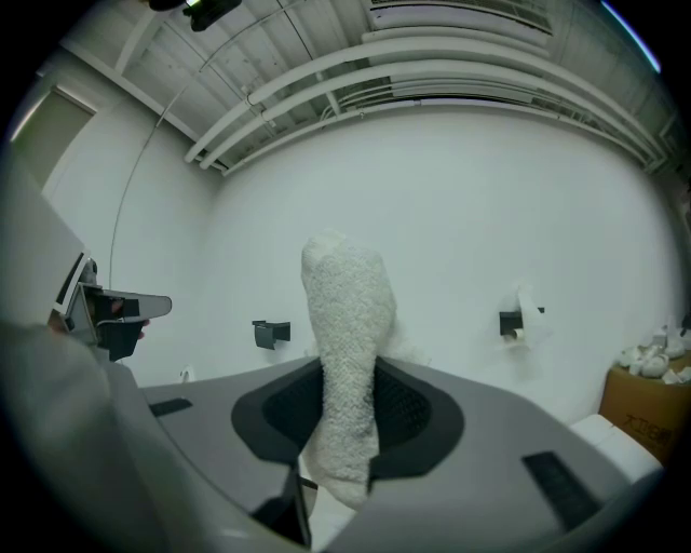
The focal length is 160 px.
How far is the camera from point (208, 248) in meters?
1.204

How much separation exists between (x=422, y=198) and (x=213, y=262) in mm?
1576

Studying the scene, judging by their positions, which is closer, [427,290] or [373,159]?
[427,290]

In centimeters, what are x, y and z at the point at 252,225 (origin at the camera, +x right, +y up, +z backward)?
(-69.3, 37.6, -104.6)

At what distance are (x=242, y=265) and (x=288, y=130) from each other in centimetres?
142.7

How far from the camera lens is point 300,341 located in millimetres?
757

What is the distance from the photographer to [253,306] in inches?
35.29

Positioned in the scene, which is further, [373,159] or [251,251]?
[251,251]

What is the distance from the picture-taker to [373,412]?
0.087 meters

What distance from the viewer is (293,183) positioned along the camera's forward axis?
3.283 feet

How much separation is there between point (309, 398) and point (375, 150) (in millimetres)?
1162

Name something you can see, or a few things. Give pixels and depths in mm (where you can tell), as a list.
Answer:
- wall holder [512,321]
- cloth [347,323]: 97 mm

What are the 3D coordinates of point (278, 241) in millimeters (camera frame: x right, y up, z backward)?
(-425, 218, -928)

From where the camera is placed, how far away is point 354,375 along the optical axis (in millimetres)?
89

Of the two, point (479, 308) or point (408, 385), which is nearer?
point (408, 385)

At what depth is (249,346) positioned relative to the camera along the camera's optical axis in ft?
2.797

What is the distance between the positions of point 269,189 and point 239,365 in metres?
1.253

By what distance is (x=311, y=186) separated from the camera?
0.938m
